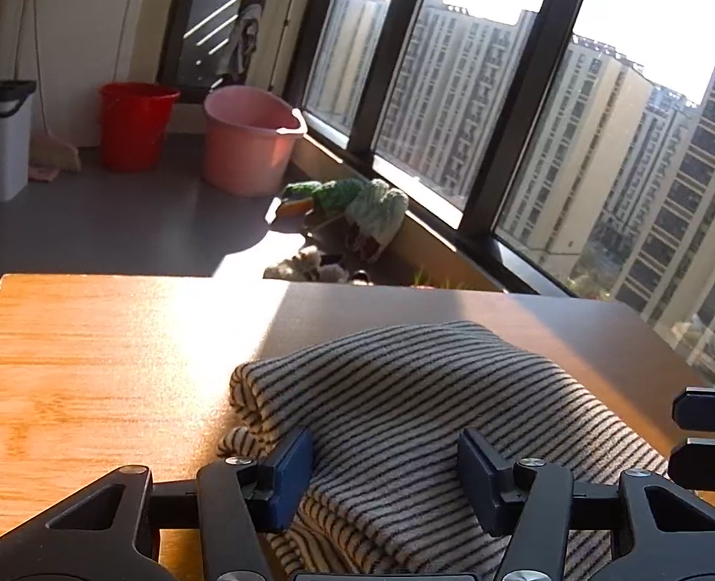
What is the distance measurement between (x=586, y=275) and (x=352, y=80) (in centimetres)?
131.3

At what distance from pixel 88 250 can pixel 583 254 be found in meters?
1.38

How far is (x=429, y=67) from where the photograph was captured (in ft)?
5.12

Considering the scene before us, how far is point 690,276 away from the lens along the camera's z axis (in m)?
0.92

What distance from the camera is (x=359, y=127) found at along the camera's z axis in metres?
1.83

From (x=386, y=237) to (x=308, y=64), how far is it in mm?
1203

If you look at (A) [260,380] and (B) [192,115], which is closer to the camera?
(A) [260,380]

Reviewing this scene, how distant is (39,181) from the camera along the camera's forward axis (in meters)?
1.52

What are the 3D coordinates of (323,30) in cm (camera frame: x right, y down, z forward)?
(-17.7, -125.0, 207.8)

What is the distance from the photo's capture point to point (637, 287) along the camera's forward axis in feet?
3.40

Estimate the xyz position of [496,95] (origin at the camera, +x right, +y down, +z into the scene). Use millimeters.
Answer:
(410, -596, 1331)

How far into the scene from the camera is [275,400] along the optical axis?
15.4cm

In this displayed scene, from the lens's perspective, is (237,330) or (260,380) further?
(237,330)

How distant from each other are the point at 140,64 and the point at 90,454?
2.19 m

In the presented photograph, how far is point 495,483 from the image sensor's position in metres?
0.10

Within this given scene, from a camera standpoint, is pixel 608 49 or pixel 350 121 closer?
pixel 608 49

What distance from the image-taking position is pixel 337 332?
302 mm

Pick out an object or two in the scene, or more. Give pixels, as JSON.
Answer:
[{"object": "garment", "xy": [421, 415]}]
